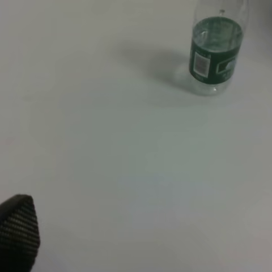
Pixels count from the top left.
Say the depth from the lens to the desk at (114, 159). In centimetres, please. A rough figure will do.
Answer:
Approx. 38 centimetres.
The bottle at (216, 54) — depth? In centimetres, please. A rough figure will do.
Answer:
Approx. 38 centimetres.
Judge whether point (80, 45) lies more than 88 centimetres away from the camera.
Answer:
No.
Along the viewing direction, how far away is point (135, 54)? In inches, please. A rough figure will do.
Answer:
Approx. 19 inches.
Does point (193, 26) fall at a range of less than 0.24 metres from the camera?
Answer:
No.
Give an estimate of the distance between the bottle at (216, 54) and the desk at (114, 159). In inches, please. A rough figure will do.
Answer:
Approx. 6 inches.
